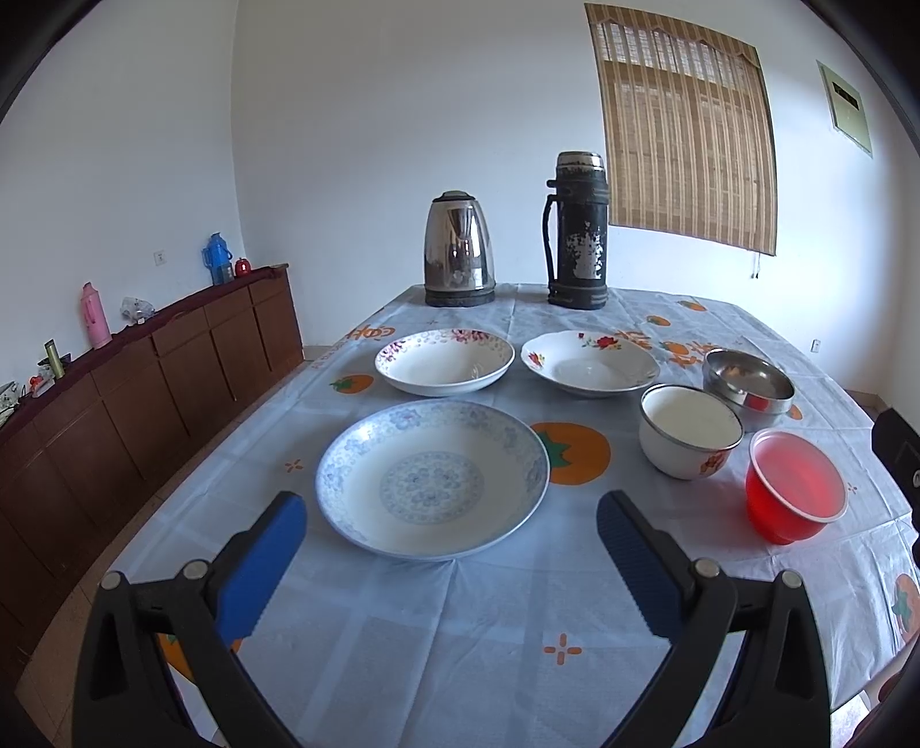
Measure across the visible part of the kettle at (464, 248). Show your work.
Real span ≈ 14.6 cm
Endpoints: (423, 250), (491, 247)
Span in pixels = sqrt((491 - 423)^2 + (250 - 247)^2) = 68 px
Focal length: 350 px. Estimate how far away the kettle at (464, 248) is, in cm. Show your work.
Distance from the camera = focal length * real span / span in pixels = 350 * 14.6 / 68 = 75.1 cm
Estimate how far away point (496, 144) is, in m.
1.578
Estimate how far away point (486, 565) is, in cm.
21.3
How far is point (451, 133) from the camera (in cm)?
159.6
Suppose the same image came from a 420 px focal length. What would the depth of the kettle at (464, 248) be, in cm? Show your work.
Distance from the camera = focal length * real span / span in pixels = 420 * 14.6 / 68 = 90.2 cm
